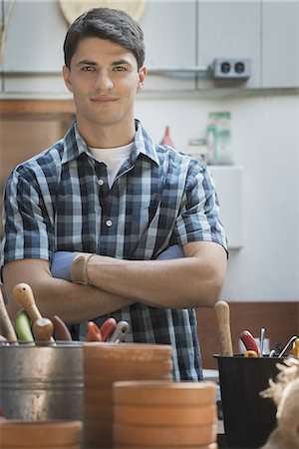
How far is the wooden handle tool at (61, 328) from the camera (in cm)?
211.2
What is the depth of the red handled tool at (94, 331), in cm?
203.9
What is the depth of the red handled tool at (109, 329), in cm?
211.3
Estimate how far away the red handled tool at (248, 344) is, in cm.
239.5
